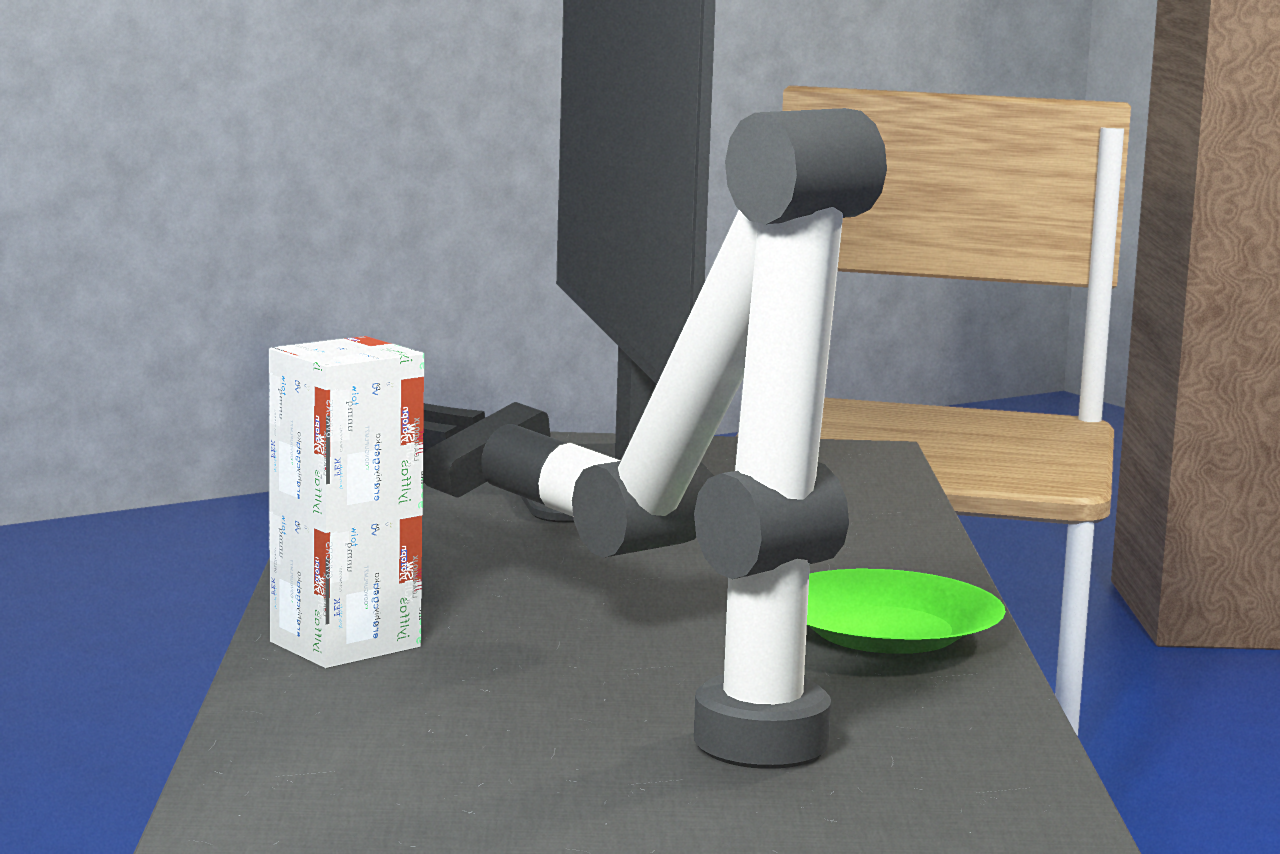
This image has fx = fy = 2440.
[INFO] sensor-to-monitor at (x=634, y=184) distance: 1.92 m
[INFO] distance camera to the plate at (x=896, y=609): 1.72 m
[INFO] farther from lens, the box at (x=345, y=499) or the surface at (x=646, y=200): the surface at (x=646, y=200)
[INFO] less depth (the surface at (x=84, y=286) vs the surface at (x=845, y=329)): the surface at (x=84, y=286)
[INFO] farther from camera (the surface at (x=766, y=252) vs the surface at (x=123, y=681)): the surface at (x=123, y=681)
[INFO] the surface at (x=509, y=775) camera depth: 1.40 m
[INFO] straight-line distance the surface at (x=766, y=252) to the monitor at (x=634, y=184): 0.57 m
